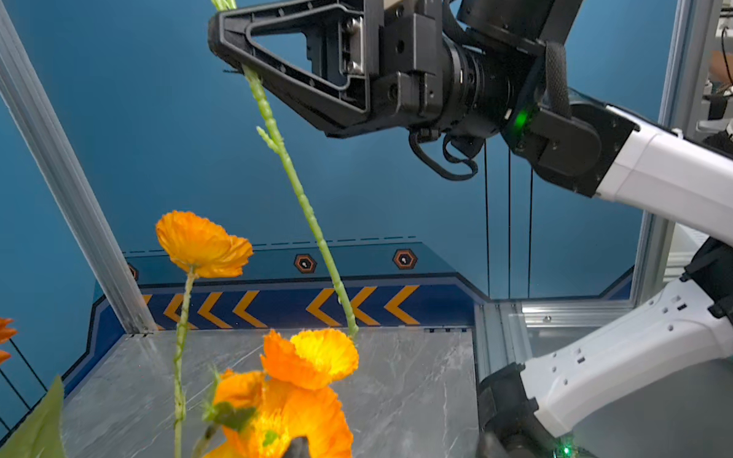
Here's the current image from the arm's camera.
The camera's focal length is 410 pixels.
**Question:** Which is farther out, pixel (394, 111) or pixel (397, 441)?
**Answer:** Pixel (397, 441) sits farther back.

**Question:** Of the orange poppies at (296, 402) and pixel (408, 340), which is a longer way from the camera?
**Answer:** It would be pixel (408, 340).

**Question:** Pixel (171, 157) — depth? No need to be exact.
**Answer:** I'd say 0.76 meters.

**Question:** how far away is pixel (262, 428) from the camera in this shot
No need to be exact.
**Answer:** It's roughly 0.18 meters from the lens.

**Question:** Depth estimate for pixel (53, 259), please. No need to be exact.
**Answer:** The depth is 0.80 meters.

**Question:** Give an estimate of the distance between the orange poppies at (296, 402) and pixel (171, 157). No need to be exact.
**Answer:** 0.68 meters or so.

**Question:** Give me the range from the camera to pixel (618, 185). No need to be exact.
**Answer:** Its depth is about 0.29 meters.

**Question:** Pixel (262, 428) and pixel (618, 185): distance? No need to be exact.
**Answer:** That's roughly 0.27 meters.

